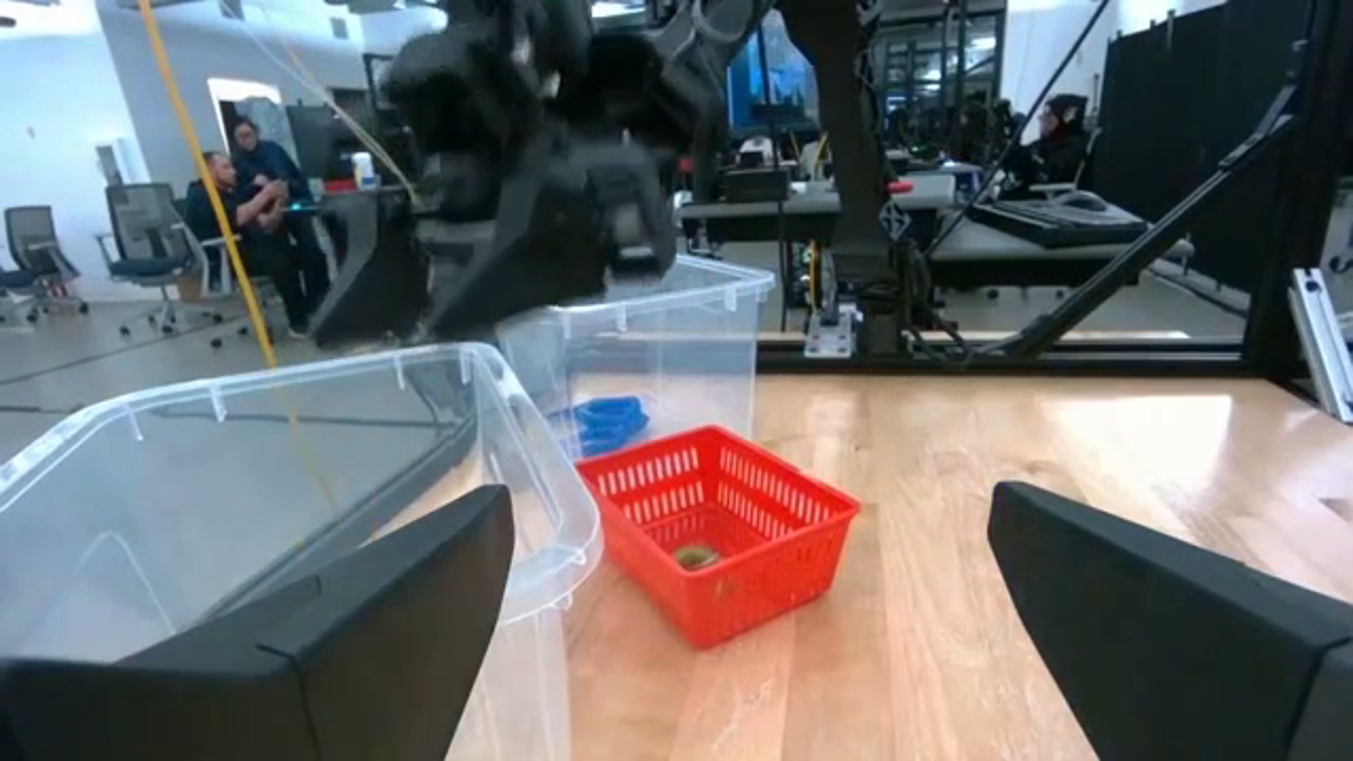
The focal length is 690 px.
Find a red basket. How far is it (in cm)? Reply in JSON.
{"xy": [692, 489], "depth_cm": 46.1}
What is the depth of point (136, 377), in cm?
310.6
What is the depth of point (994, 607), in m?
0.359
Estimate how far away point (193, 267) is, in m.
3.783
